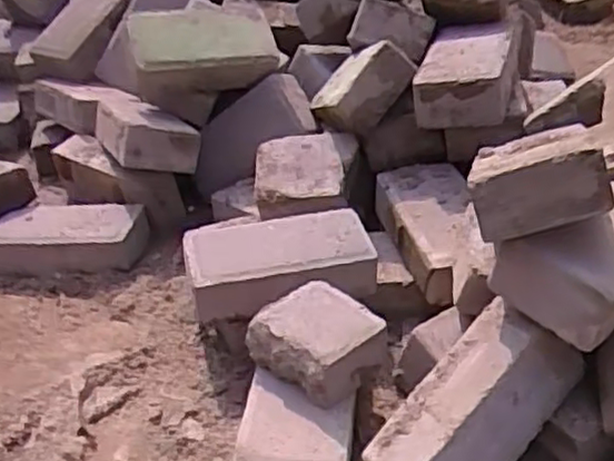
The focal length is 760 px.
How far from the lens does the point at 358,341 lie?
0.728 meters

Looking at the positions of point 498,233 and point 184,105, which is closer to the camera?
point 498,233

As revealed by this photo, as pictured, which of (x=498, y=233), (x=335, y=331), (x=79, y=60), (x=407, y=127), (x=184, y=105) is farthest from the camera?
(x=79, y=60)

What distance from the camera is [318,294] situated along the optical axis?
79.1cm

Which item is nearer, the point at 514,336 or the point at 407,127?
the point at 514,336

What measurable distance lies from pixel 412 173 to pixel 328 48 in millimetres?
301

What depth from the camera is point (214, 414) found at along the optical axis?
2.634ft

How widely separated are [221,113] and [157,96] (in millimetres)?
99

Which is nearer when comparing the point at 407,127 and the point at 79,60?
the point at 407,127

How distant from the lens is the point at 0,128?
4.438 ft

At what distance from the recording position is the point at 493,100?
2.953ft

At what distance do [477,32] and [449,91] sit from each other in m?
0.143

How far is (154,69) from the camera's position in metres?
1.058

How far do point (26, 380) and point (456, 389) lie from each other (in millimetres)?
502

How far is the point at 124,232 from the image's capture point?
39.70 inches

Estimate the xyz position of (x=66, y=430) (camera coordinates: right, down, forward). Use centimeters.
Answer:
(-25.5, 21.1, 78.8)

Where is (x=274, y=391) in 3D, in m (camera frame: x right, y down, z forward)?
(-0.033, 0.162, 0.753)

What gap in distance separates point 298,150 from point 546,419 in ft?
1.539

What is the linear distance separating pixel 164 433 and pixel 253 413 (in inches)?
4.47

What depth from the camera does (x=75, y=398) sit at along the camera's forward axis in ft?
2.716

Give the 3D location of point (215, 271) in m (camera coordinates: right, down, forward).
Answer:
(-0.099, 0.044, 0.814)

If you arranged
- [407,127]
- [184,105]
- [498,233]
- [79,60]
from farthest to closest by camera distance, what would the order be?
[79,60] > [184,105] > [407,127] > [498,233]

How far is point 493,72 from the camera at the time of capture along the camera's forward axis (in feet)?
2.912
